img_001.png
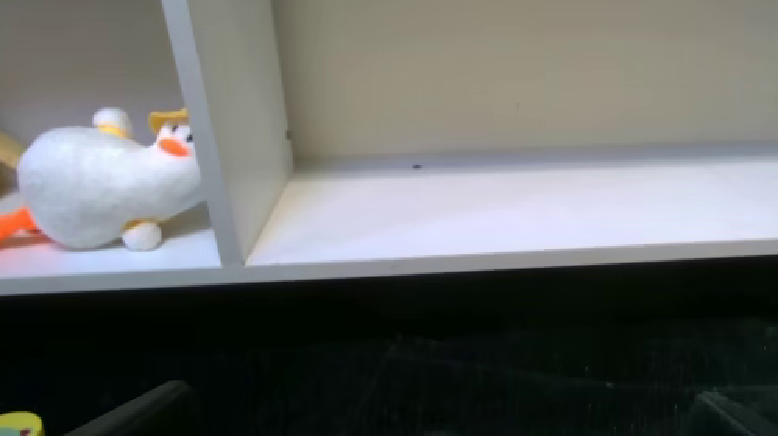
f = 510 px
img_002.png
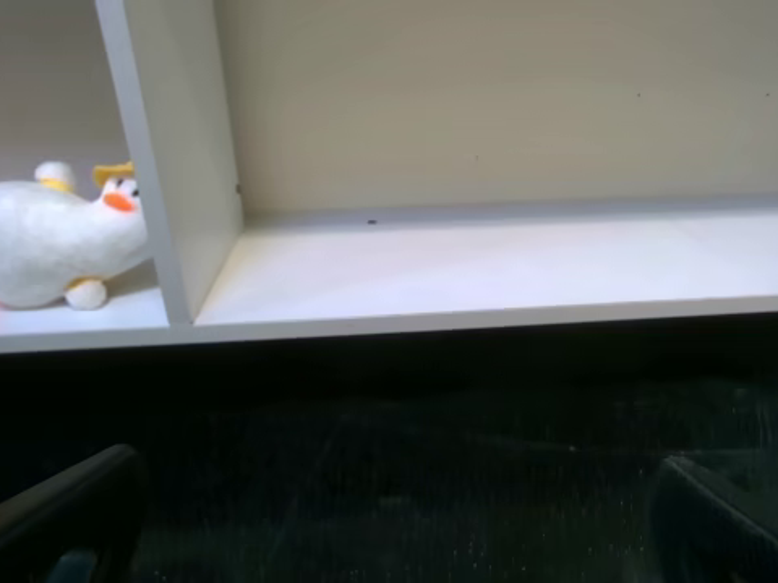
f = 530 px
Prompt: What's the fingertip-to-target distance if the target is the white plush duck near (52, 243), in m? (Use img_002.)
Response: 0.290 m

